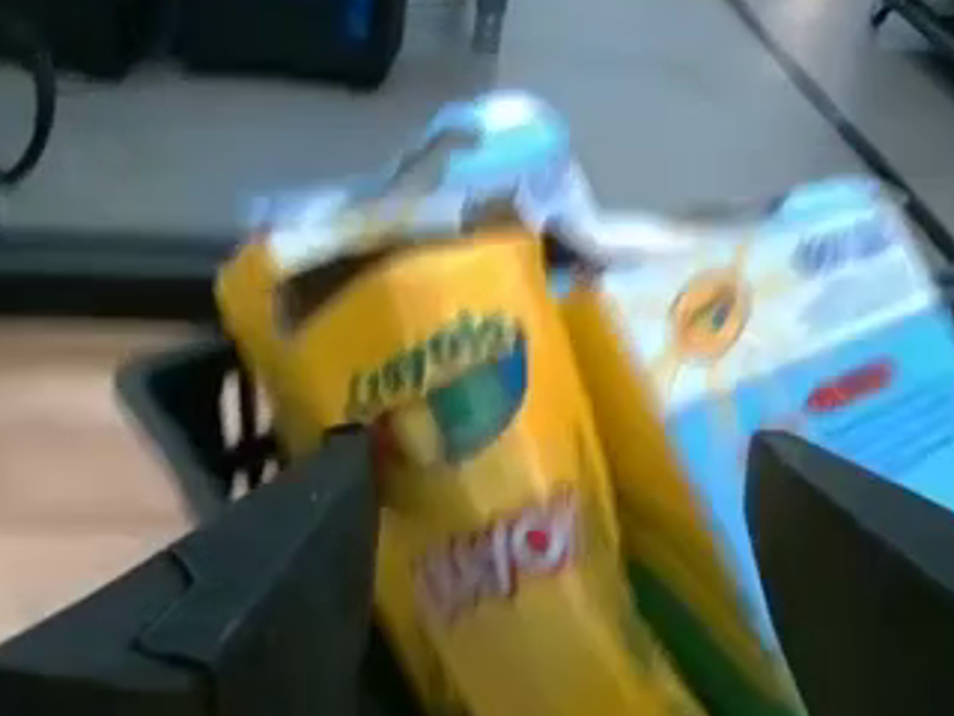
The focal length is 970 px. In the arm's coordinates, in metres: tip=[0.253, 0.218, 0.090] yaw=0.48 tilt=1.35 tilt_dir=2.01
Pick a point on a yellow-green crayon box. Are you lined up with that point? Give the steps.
Yellow-green crayon box: at (490, 547)
Where the gripper would land if lowered straight down: (571, 481)
Offset right in the picture ≈ -0.008 m
Offset up in the picture ≈ -0.009 m
Picture right, in the arm's axes = (cos(yaw), sin(yaw)) = (cos(0.48), sin(0.48)) = (0.887, 0.462)
Picture up, in the arm's axes = (-sin(yaw), cos(yaw)) = (-0.462, 0.887)
Move = offset right · picture right + offset up · picture up = -0.008 · (0.887, 0.462) + (-0.009) · (-0.462, 0.887) = (-0.003, -0.012) m
New position = tip + move = (0.253, 0.218) + (-0.003, -0.012) = (0.250, 0.206) m
Distance to move = √((-0.003)² + (-0.012)²) = 0.012 m
Lined up (within 0.02 m)? 0.012 < 0.02, so yes
